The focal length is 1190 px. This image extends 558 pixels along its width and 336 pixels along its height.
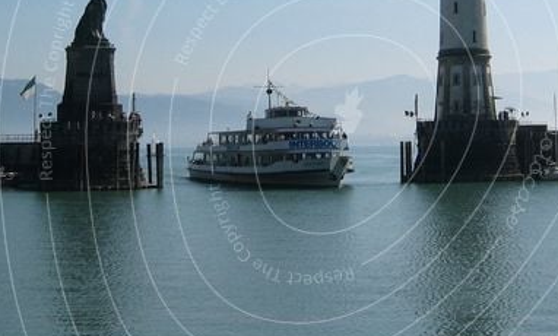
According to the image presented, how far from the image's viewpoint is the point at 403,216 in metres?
71.3

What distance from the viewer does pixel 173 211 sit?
7718 cm

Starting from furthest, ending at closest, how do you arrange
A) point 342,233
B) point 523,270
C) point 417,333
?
point 342,233 → point 523,270 → point 417,333

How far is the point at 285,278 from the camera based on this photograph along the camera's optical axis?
43767 millimetres

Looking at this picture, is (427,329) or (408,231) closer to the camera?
(427,329)

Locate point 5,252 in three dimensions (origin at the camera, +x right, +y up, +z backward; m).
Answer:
(-11.97, -3.68, -52.86)

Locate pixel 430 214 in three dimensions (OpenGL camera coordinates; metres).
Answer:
(9.27, -2.82, -72.59)

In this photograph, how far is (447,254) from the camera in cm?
5064

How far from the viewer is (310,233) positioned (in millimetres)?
61250

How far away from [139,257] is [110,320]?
15779 millimetres

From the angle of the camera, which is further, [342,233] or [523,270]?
[342,233]

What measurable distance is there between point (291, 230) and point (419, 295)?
976 inches

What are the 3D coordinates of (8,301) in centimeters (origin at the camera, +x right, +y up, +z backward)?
(-863, -427, -3853)

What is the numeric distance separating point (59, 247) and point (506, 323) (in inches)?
1047

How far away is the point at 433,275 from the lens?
144 ft

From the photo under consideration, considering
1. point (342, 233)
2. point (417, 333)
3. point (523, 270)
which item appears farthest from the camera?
point (342, 233)

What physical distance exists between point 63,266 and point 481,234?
2197cm

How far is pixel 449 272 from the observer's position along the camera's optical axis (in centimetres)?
4480

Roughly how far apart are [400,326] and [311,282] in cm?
936

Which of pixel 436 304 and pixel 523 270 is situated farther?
pixel 523 270

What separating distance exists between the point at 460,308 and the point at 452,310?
43cm

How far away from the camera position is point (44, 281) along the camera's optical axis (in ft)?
143

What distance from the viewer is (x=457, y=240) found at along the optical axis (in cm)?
5652
